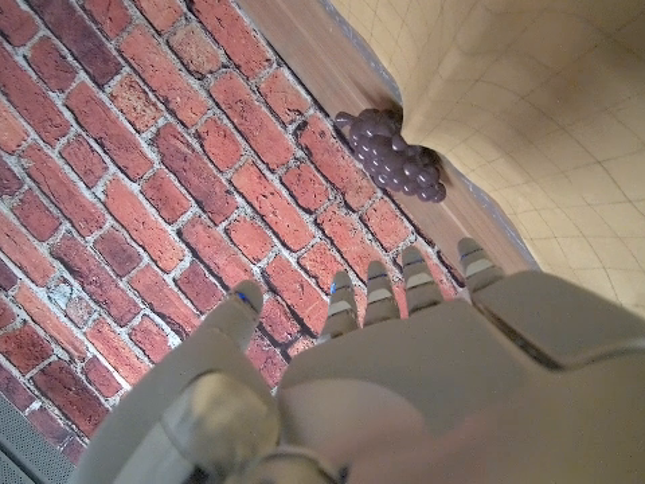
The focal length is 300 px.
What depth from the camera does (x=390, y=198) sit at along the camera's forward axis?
55.6cm

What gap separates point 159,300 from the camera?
57.6 cm

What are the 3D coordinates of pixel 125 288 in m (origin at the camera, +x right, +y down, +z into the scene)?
(-0.374, 0.082, 0.577)

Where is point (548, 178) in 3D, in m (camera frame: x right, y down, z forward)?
(0.145, -0.037, 0.189)

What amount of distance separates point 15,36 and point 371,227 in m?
0.694

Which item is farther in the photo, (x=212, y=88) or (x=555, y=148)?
(x=212, y=88)

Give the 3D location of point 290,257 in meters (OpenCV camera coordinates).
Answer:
(-0.059, 0.027, 0.566)

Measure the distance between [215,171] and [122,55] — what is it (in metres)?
0.238

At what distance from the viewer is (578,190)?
0.580 ft

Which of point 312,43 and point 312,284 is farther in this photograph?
point 312,284

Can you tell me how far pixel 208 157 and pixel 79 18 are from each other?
0.996ft

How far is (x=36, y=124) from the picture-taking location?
0.551 meters

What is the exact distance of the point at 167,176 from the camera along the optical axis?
554 millimetres

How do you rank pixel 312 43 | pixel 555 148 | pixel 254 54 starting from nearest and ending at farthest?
pixel 555 148
pixel 312 43
pixel 254 54

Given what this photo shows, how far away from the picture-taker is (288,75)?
0.538 meters

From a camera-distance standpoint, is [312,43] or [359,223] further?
[359,223]

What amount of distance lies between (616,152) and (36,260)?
0.809 m

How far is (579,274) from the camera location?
220mm

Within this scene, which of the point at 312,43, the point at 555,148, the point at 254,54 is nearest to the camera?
the point at 555,148

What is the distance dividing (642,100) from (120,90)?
0.672 m

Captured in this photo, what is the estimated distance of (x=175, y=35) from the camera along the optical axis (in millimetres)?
534

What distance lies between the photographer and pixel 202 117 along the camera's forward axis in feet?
1.786

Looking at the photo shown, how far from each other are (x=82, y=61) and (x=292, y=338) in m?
0.587
